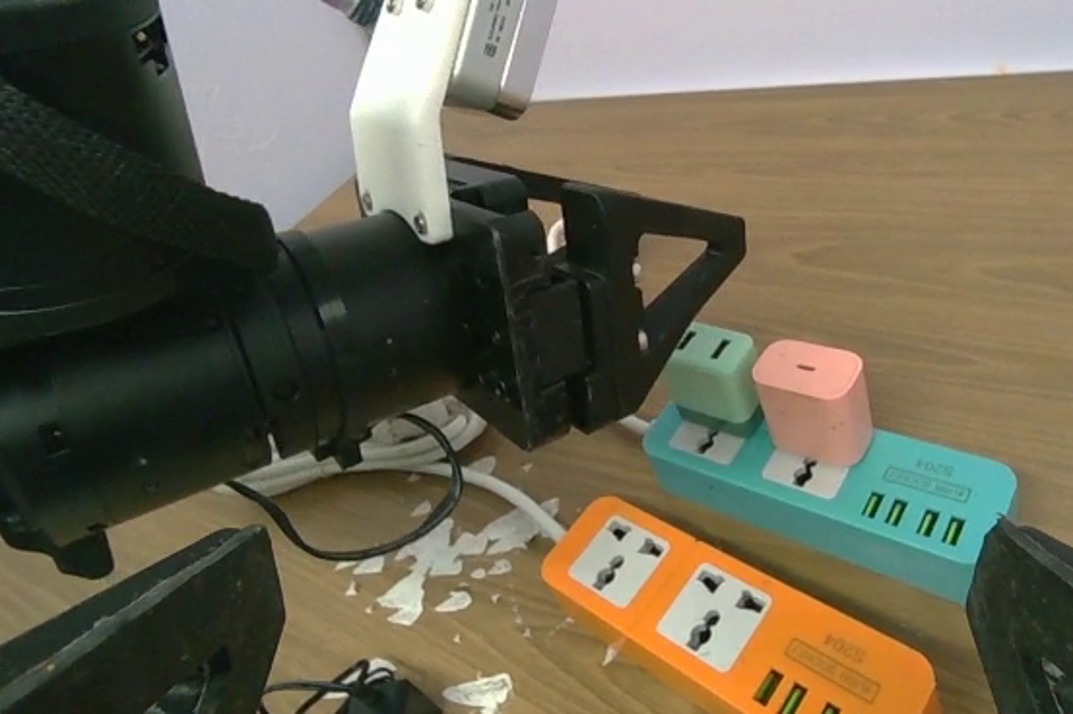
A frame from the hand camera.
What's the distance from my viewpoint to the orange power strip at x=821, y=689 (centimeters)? Its depth is about 25.5 cm.
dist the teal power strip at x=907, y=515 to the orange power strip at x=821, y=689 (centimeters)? Somewhere around 7.6 cm.
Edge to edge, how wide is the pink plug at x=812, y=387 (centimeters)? 4.2 cm
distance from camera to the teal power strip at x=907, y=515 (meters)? Close to 0.294 m.
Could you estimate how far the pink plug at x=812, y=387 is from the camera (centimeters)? The camera is 29.9 cm from the pink plug at x=812, y=387.
